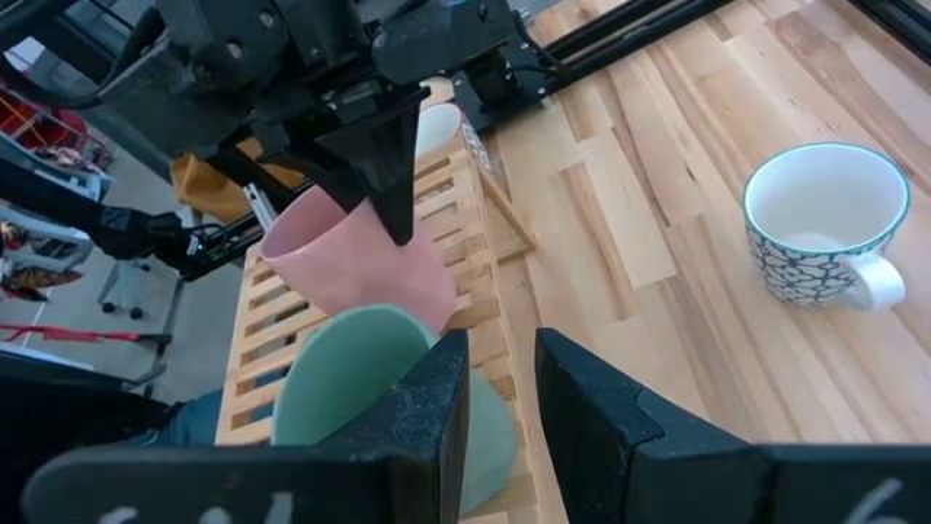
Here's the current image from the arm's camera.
**Starting from the middle of the photo, should the arm slide right or left to touch the blue-patterned mug seen at (825,195)?**
right

**Which half of the picture would contain the blue-patterned mug seen at (825,195), right or left, after a flip that keeps the left and right edges where they are?**
right

